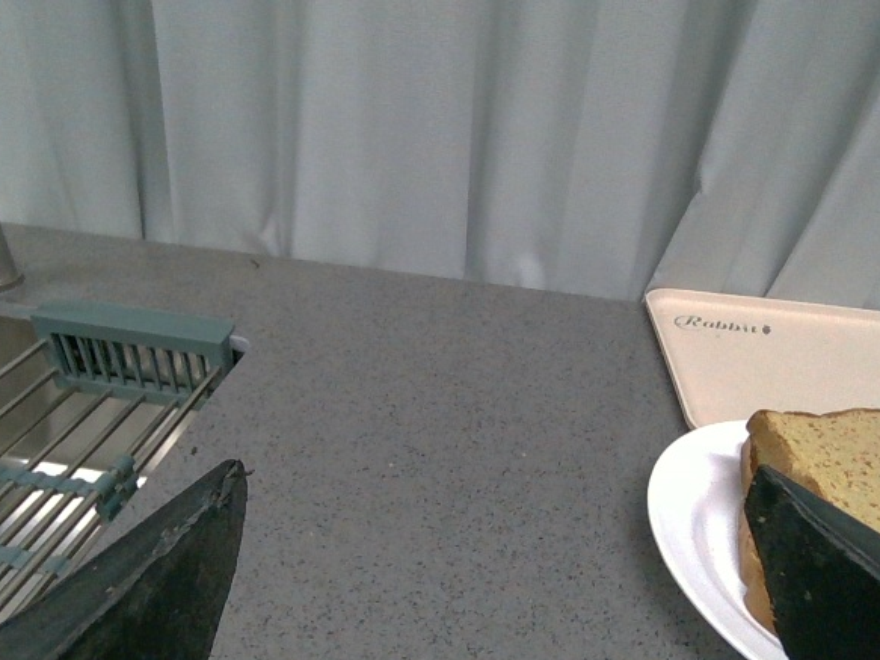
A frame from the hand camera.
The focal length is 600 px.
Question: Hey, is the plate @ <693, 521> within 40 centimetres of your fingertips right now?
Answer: Yep.

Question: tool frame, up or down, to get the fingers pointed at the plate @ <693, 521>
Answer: Down.

